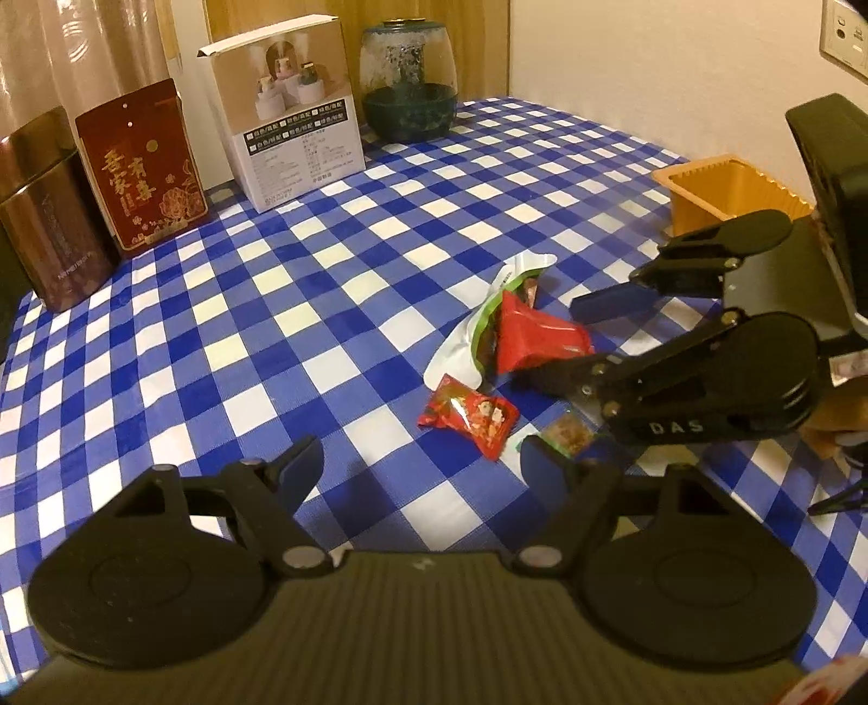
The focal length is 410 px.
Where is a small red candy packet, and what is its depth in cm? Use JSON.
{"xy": [486, 420], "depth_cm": 19.0}
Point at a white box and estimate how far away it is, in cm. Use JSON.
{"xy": [278, 82], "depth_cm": 30.5}
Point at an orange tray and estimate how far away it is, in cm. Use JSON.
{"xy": [715, 189], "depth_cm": 31.3}
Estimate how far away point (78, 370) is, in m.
0.237
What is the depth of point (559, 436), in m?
0.181
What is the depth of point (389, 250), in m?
0.315
